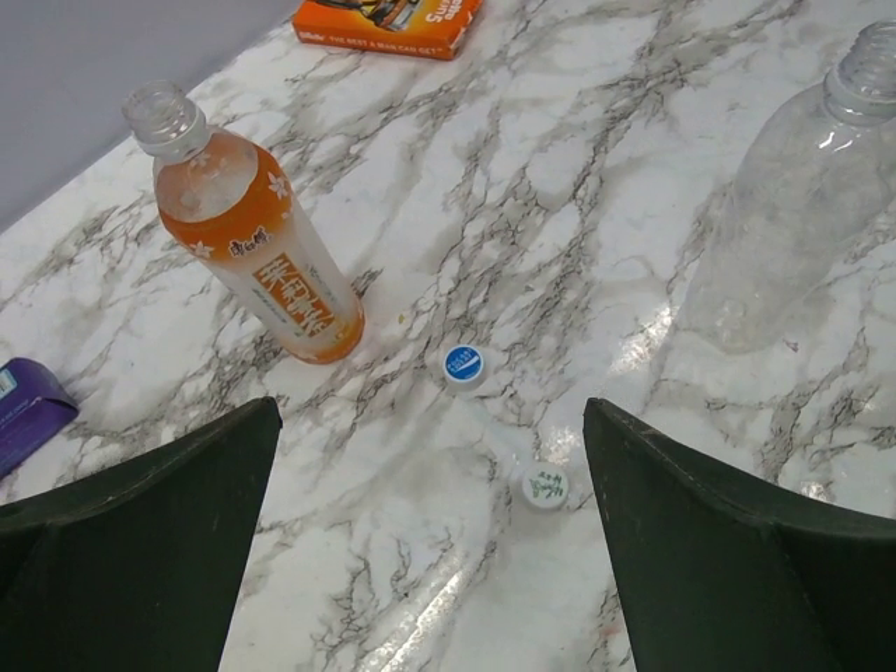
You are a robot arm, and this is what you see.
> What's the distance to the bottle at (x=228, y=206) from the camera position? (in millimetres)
About 255mm.
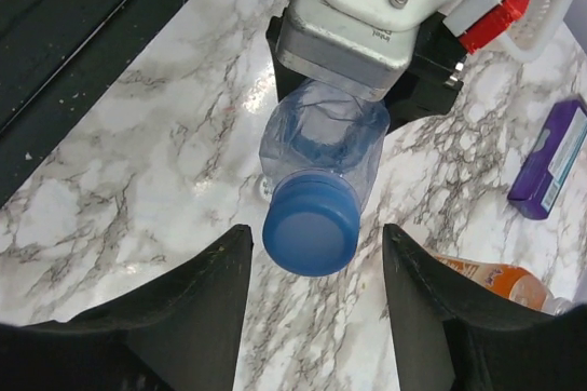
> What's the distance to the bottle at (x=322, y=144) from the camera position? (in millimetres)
About 174mm.
